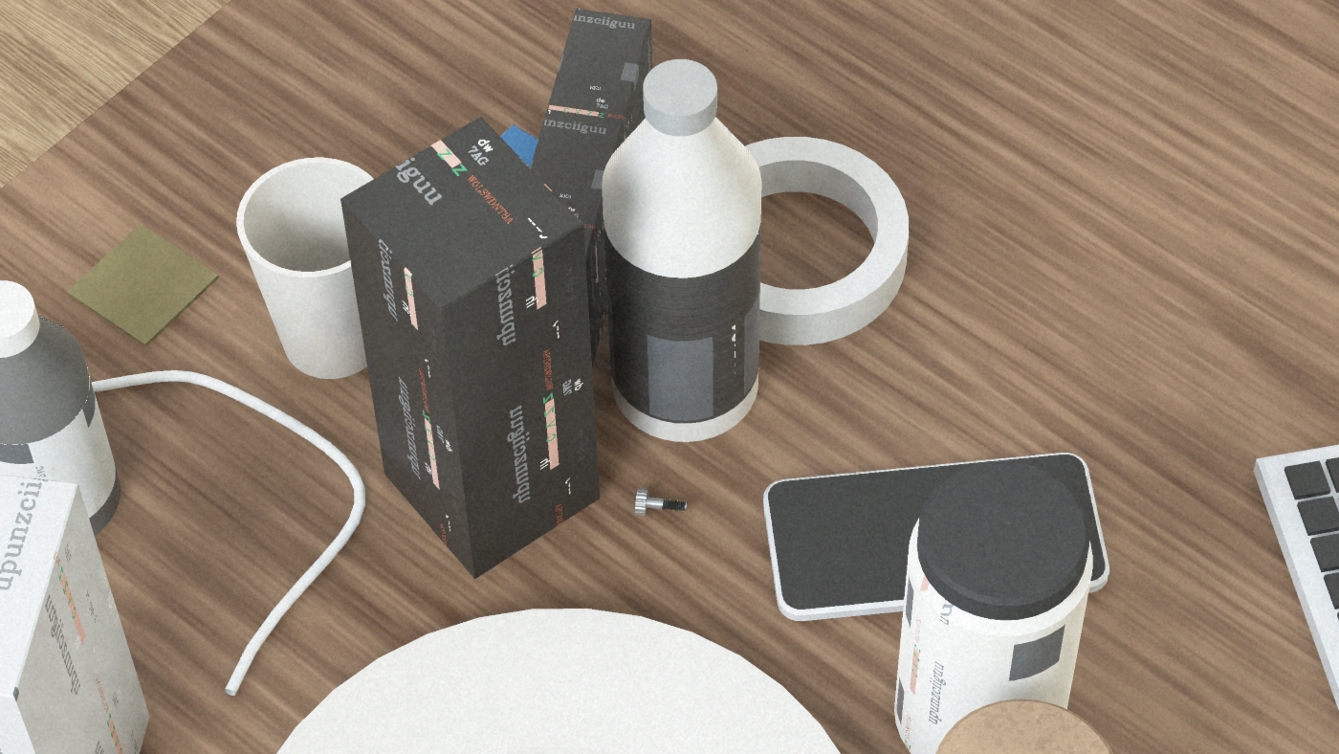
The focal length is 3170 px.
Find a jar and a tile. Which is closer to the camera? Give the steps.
Jar: at (990, 597), depth ≈ 121.0 cm
Tile: at (142, 285), depth ≈ 148.6 cm
Depths: 121.0 < 148.6
Closer: jar
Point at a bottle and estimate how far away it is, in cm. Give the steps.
Position in the image: (683, 262)
Edge pixels: (604, 250), (759, 250)
Size in pixels = 759 - 604 = 155 px
True size ≈ 6.6 cm
Depth = focal length · true size / size in pixels = 3170 · 6.6 / 155 = 135.0 cm
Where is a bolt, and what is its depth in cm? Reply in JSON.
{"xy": [655, 503], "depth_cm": 140.6}
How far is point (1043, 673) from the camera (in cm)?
125.6
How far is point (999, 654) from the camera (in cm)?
123.5
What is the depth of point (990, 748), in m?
1.220
